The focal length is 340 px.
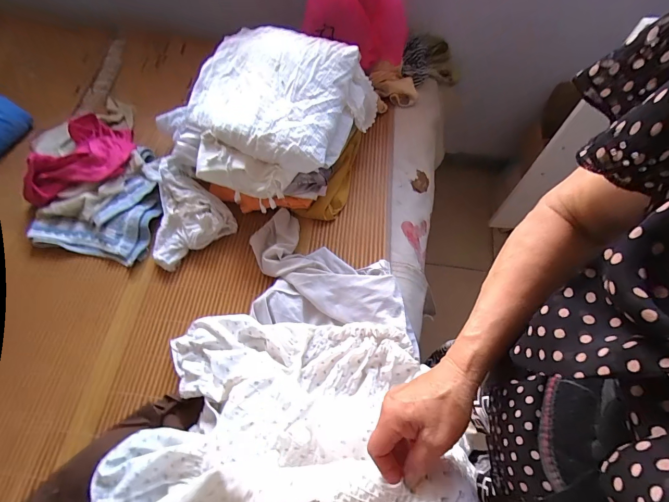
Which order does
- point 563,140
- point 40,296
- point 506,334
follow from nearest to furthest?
1. point 506,334
2. point 40,296
3. point 563,140

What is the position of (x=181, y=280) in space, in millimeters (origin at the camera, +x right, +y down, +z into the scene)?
(-295, 57, 656)

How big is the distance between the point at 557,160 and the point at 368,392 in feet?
2.447

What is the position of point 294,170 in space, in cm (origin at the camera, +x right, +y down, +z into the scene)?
(-7.3, -14.9, 62.9)

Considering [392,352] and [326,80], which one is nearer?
[392,352]

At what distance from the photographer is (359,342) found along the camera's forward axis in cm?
57.7

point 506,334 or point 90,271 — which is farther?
point 90,271

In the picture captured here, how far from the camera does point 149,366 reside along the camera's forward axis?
0.595m

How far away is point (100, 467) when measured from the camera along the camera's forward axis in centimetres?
47.5

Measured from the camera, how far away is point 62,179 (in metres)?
0.701

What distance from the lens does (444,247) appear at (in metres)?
1.302

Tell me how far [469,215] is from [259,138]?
3.213ft

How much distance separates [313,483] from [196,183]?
596 millimetres

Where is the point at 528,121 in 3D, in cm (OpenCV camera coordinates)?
(64.3, -43.1, 113.2)

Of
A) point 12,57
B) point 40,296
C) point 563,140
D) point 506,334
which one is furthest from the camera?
point 12,57

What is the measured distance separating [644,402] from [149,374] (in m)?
0.645

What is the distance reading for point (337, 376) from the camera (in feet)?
1.796

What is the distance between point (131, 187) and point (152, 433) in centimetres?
49.5

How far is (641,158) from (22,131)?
116.9cm

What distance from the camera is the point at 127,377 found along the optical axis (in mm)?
587

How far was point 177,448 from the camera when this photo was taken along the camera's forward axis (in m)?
0.475

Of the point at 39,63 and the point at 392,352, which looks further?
the point at 39,63

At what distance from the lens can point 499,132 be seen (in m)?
1.145
